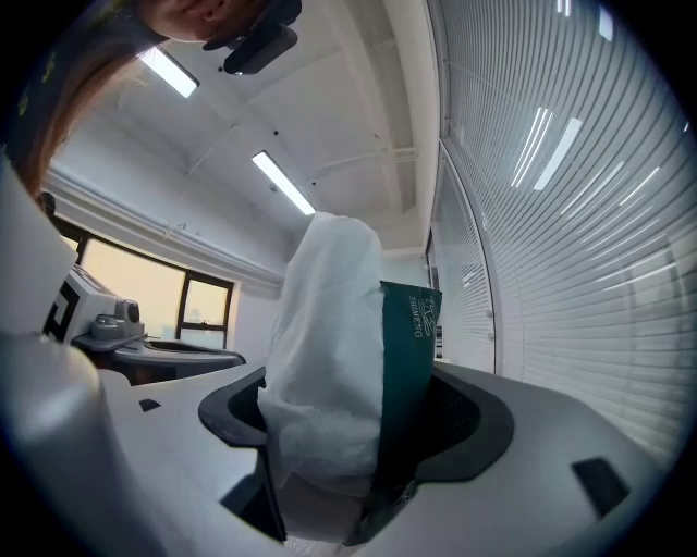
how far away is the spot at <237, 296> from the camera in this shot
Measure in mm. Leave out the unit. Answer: 2778
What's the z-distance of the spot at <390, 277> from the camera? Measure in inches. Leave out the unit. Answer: 111.0
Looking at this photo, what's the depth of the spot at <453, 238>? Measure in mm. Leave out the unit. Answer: 1151
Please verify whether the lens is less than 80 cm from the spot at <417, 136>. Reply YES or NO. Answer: NO
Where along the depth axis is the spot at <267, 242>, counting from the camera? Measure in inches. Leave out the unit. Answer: 133.7
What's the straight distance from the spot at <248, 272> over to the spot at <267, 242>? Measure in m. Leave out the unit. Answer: 0.812
